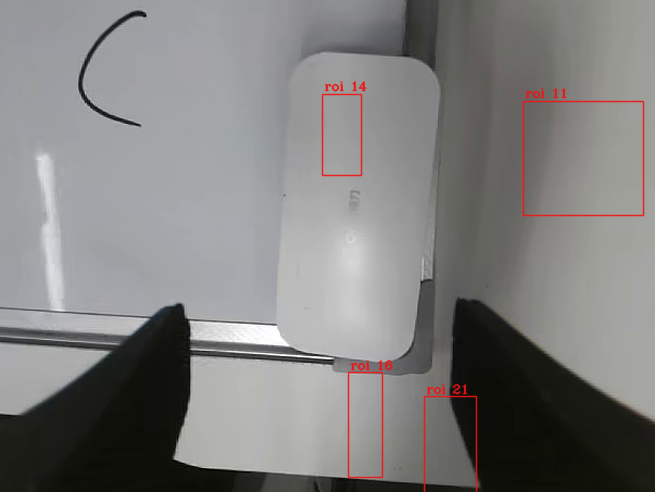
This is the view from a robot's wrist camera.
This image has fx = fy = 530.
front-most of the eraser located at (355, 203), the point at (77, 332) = the eraser located at (355, 203)
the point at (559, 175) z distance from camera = 25.1 centimetres
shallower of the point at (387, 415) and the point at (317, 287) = the point at (317, 287)
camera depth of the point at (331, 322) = 24.6 centimetres
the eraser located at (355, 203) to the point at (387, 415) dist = 12.0 centimetres
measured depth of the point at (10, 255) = 28.3 centimetres
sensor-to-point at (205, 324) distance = 27.7 centimetres
